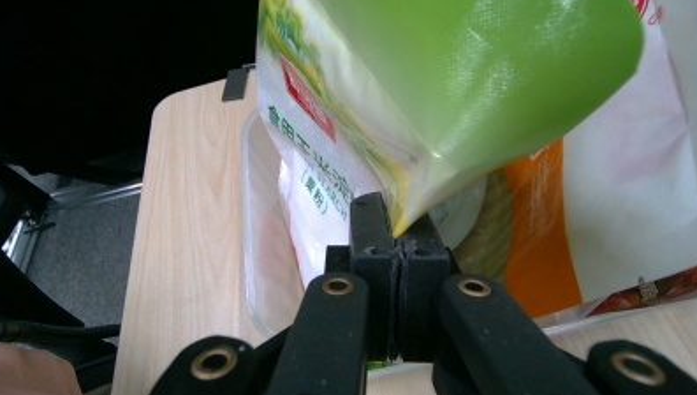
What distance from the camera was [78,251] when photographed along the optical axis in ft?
3.698

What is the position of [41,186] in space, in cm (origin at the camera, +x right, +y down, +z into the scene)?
(-102.8, -3.8, 125.9)

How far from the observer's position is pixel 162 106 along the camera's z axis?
379 mm

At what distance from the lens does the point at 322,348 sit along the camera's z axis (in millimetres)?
56

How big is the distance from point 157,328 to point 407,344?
0.741 ft

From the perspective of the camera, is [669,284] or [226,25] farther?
[226,25]

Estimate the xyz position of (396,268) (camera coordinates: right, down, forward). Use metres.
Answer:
(0.010, 0.015, 0.080)

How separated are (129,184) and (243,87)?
105.4 cm

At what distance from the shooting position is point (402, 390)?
207 millimetres

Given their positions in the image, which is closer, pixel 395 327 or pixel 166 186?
pixel 395 327

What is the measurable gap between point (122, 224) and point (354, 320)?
1.294 metres

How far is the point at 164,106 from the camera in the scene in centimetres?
37.8

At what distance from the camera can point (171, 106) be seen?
376mm

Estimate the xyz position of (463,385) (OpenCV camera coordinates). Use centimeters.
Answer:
(2.0, 3.2, 6.6)

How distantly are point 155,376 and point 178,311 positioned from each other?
0.132ft

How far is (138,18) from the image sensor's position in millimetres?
777

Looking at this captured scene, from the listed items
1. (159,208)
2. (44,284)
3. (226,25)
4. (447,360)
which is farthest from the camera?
(44,284)

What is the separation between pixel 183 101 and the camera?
0.378m

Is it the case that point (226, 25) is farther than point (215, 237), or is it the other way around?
point (226, 25)

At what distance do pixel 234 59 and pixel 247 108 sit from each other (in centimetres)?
60.5

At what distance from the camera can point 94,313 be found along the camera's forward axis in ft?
3.297

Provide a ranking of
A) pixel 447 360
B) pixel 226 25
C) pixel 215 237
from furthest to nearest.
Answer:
pixel 226 25, pixel 215 237, pixel 447 360

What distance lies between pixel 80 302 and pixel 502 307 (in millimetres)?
1255
